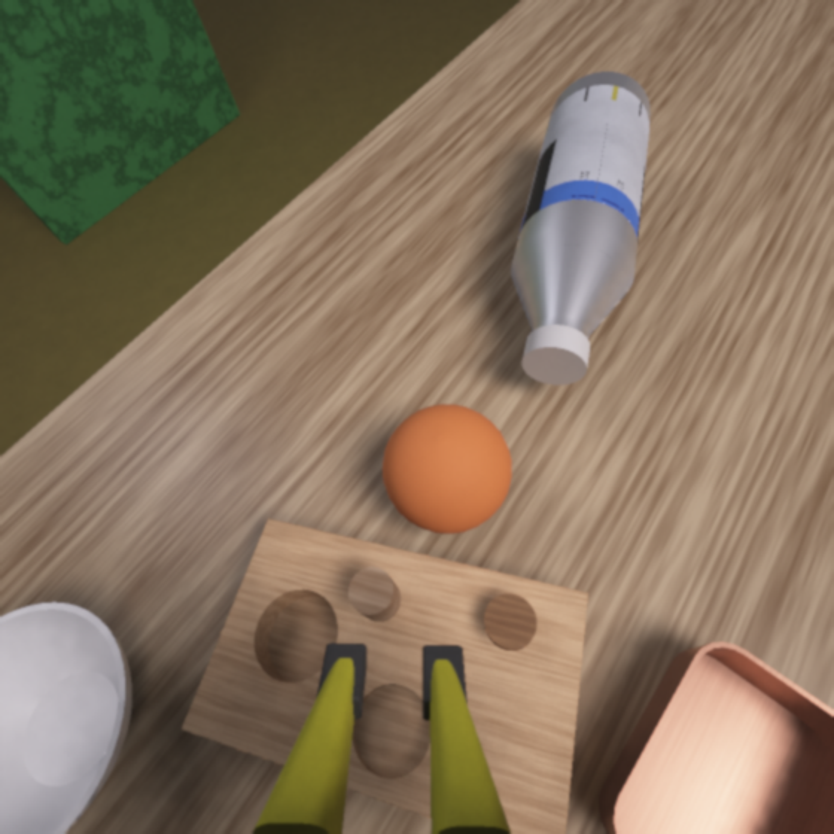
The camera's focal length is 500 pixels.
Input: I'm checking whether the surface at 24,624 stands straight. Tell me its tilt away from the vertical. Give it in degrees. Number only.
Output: 23
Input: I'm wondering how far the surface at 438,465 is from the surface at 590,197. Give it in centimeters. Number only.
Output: 15.8
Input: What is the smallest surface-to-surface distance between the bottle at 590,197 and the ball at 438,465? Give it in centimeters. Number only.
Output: 3.6
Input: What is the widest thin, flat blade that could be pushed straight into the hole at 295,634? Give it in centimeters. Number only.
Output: 3.5
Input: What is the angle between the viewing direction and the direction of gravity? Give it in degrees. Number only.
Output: 31
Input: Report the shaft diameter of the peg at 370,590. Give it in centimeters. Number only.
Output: 1.7
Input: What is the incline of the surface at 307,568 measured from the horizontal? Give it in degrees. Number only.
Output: 0
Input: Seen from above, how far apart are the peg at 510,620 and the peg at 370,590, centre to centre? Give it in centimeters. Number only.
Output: 5.2
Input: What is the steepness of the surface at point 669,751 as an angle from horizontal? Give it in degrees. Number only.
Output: 0
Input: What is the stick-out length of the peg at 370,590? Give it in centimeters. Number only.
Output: 1.9
